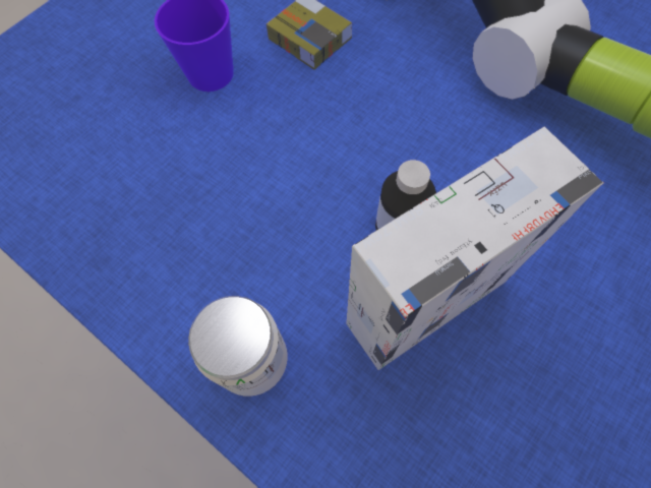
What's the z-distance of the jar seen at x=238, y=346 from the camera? 38.3 cm
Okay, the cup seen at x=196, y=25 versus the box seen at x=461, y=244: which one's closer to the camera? The box
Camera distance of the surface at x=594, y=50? 50.6 cm
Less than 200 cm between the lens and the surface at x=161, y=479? Yes
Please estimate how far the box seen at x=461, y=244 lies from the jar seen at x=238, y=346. 19.5 cm
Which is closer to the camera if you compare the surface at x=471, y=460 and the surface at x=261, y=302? The surface at x=471, y=460
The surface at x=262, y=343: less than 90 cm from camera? Yes
